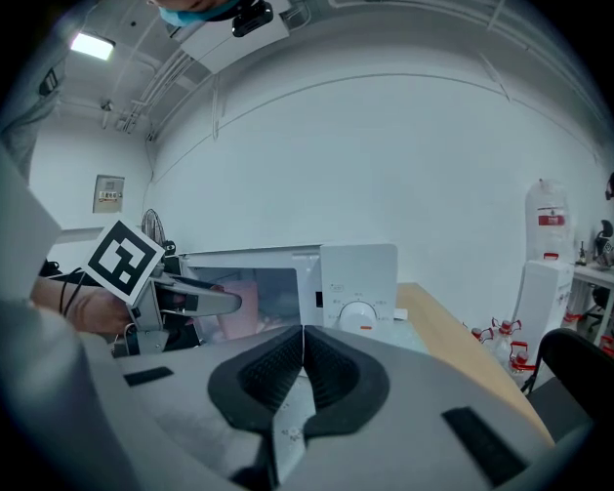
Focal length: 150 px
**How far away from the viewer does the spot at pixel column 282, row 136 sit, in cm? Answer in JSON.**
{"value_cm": 85}

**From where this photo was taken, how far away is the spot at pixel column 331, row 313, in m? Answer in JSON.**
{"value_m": 0.15}

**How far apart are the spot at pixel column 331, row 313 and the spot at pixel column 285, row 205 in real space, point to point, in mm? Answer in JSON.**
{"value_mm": 802}

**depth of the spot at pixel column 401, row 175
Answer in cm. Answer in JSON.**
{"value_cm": 65}

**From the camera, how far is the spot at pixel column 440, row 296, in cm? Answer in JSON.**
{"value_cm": 61}

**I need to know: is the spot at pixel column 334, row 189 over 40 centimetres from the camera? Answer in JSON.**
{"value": true}

